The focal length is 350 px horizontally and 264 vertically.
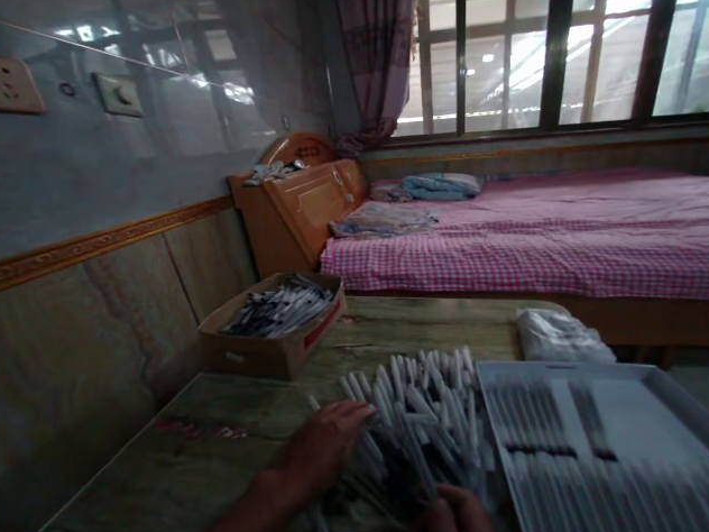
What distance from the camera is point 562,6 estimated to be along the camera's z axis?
1880 mm

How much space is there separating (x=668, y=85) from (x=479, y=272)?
14.356 ft

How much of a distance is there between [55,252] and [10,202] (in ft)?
0.38

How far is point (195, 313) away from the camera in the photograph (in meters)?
0.90

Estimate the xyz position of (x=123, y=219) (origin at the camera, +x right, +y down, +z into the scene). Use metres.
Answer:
(-0.443, -0.121, 0.673)

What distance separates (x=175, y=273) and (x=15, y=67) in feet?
1.76

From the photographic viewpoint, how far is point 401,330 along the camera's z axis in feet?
2.42

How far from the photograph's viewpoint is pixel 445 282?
101.1cm

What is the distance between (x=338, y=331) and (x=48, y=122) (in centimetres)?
68.2

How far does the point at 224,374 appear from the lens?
25.81 inches

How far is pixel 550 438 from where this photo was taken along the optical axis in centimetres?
46.1

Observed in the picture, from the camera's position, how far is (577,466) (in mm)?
424

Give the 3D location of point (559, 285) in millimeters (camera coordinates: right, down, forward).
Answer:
(559, 67, 973)

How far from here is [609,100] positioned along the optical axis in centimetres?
431.4

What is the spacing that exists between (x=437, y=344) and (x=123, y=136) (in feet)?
2.62

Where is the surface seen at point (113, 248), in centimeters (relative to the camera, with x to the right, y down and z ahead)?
(-44.4, -4.4, 65.4)

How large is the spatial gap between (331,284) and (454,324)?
0.908 ft

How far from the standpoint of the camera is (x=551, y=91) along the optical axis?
2.17 m
